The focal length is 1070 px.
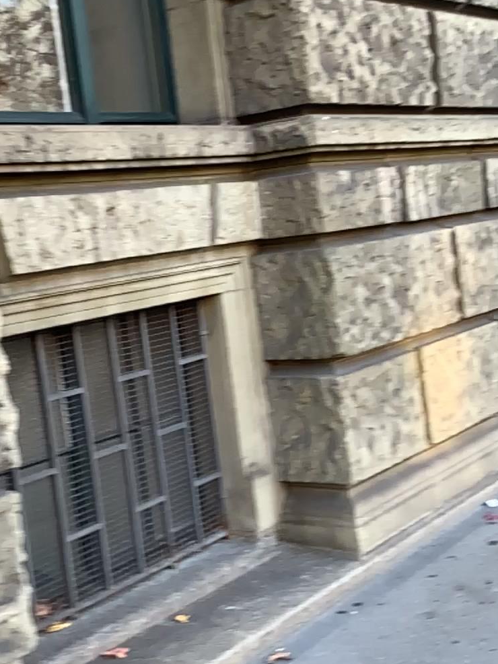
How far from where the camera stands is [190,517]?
431cm

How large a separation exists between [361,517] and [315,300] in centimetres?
92

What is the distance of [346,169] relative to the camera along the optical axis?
446 centimetres

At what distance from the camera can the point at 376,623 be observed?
3814 millimetres

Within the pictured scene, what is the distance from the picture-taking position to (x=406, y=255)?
4708 millimetres

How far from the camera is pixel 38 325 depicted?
3.48m

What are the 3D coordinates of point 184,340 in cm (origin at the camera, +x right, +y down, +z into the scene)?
(-26, 4, 425)

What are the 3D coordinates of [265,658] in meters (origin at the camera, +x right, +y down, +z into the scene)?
(0.05, 1.08, 3.59)

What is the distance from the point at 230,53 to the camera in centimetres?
426

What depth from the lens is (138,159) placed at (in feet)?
12.3

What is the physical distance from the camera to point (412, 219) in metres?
4.73

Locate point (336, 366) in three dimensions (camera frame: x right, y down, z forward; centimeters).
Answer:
(36, 14, 441)

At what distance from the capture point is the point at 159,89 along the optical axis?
4.44m

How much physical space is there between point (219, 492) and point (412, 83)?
2011mm
